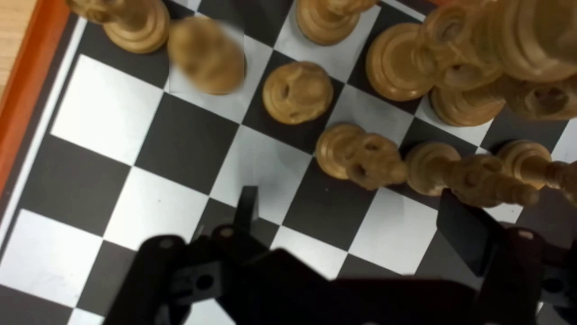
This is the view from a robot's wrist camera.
1. Tell me the distance between the camera and the spot at pixel (344, 142). Use centimeters.
Estimated at 15 cm.
2. For this image, is the spot at pixel (13, 174) less than 8 cm away from the camera? Write 1 for yes and 0 for no.
0
3. The spot at pixel (533, 255) is it farther from camera than the spot at pixel (51, 20)? Write 1 for yes and 0 for no.
0
4. Could you estimate how far the spot at pixel (387, 22) is from the camera, in centimeters?
Around 16 cm.
5. Say whether the spot at pixel (139, 17) sits closer to the lens than the spot at pixel (365, 216) does. Write 1 for yes and 0 for no.
1
